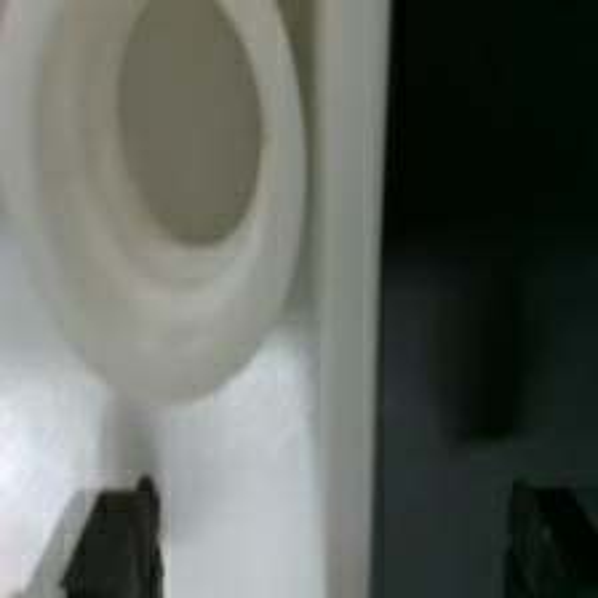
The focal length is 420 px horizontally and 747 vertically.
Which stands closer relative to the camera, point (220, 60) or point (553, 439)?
point (220, 60)

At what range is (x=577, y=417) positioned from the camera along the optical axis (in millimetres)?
96

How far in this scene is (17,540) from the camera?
9.3cm

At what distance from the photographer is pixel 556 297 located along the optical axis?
0.089 meters

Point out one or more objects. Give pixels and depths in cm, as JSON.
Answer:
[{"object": "white slab", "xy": [294, 401], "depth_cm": 9.0}]

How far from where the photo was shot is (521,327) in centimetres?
9.0

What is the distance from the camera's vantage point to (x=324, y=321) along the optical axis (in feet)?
0.248

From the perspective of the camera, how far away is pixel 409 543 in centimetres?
10.1

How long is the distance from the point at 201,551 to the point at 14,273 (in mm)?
50

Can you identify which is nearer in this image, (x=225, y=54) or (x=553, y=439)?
(x=225, y=54)

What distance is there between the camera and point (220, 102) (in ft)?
0.246

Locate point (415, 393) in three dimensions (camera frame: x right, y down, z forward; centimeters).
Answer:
(2.4, 1.2, 9.2)

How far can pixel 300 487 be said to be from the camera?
94mm

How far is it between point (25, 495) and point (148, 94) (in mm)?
57

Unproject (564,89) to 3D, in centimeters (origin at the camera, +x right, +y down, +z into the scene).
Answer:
(4.9, -2.2, 8.0)

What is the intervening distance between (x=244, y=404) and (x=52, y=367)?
0.038 metres

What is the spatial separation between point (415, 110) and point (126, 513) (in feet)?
0.216
